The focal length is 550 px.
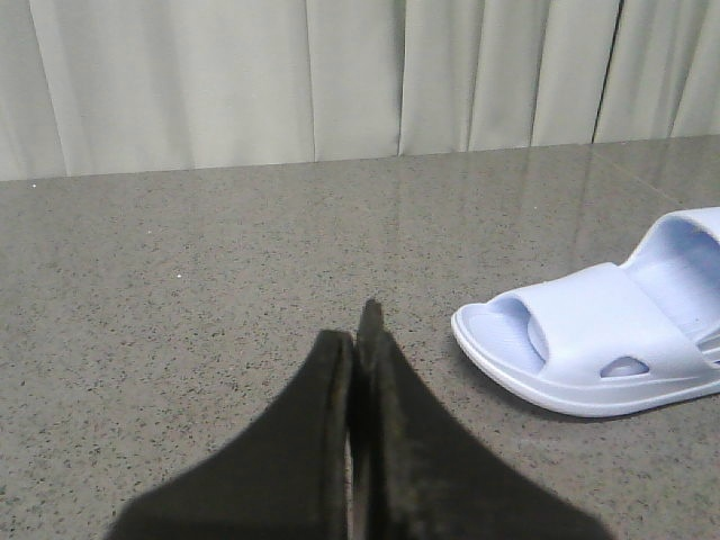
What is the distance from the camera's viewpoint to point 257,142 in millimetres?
737

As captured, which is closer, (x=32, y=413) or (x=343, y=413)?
(x=343, y=413)

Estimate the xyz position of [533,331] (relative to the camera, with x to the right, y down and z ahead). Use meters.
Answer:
(0.118, 0.059, 0.378)

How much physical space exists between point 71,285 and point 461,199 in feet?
1.33

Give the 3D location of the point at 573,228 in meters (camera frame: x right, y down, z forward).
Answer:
(0.215, -0.016, 0.561)

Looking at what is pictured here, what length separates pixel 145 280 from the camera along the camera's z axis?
49.2cm

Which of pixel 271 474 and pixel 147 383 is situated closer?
pixel 271 474

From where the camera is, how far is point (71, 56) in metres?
0.65

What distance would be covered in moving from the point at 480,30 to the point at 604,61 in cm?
18.1

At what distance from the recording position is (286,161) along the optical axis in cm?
75.5

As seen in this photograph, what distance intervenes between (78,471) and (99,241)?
294 millimetres

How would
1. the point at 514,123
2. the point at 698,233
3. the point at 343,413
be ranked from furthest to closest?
the point at 514,123
the point at 698,233
the point at 343,413

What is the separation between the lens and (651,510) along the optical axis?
0.29 m

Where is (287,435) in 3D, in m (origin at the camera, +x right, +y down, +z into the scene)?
(-0.010, 0.025, 0.073)

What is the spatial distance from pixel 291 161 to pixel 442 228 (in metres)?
0.28

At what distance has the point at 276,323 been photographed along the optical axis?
43.3 cm

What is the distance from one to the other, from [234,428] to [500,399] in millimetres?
170

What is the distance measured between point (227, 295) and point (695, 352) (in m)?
0.34

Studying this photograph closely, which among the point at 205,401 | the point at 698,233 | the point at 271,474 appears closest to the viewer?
the point at 271,474

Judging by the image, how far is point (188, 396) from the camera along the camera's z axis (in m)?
0.36

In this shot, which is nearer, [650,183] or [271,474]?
[271,474]

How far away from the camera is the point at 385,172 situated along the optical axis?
0.71 meters

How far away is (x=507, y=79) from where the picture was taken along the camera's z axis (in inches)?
29.47
